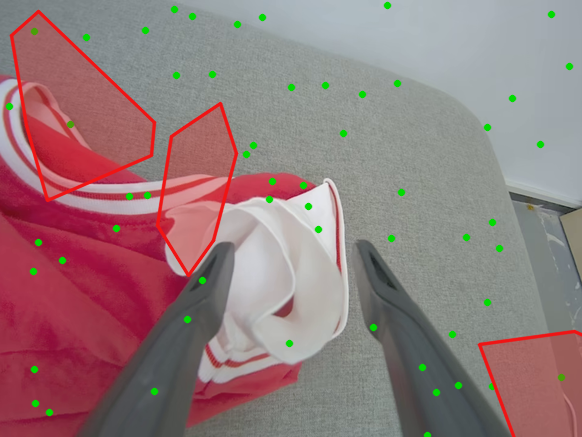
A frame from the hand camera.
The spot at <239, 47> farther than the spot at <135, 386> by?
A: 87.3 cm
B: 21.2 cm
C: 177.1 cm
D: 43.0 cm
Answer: B: 21.2 cm
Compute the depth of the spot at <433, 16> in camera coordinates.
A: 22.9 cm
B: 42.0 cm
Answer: B: 42.0 cm
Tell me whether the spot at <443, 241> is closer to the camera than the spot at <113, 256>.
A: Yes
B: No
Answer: B: No
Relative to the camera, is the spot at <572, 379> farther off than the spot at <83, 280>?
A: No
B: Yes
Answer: B: Yes
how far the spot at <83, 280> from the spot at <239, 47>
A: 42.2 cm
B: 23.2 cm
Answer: B: 23.2 cm
